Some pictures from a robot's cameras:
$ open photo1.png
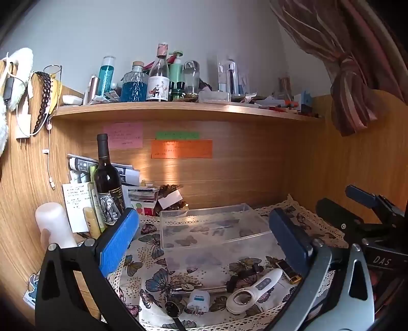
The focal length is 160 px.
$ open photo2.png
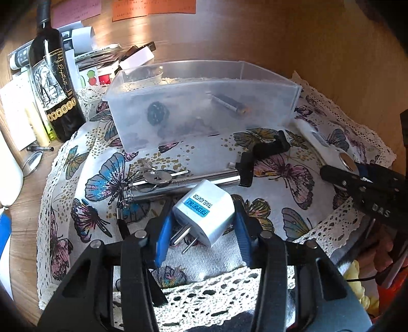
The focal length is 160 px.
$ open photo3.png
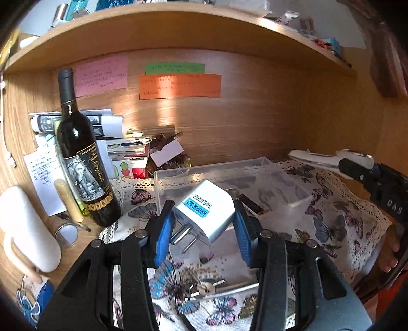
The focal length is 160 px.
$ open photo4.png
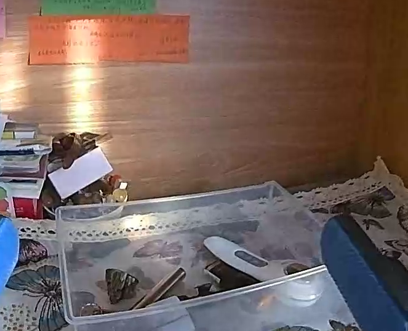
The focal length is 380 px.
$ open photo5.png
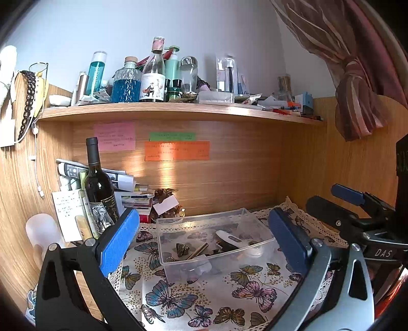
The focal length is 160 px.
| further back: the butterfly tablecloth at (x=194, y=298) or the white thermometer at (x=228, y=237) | the white thermometer |
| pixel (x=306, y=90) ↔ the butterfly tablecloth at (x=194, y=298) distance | 0.729 m |
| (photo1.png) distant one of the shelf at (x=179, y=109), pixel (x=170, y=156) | pixel (x=170, y=156) |
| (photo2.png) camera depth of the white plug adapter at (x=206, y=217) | 0.084 m |
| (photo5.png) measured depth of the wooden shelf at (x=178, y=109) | 0.259 m |
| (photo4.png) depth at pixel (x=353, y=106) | 0.609 m |
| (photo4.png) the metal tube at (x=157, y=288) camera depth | 0.360 m |
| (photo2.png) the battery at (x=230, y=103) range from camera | 0.170 m |
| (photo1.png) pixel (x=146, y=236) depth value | 0.372 m |
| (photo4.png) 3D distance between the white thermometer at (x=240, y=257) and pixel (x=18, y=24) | 0.377 m |
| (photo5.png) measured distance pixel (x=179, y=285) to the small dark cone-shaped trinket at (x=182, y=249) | 0.095 m |
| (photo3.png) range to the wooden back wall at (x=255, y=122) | 0.448 m |
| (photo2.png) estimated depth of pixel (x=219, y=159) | 0.169 m |
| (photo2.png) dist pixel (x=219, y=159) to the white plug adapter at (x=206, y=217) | 0.093 m |
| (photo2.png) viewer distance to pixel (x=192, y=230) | 0.094 m |
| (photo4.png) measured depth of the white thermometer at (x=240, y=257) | 0.404 m |
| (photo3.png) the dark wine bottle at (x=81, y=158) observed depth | 0.182 m |
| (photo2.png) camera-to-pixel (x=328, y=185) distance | 0.145 m |
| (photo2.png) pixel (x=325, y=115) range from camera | 0.304 m |
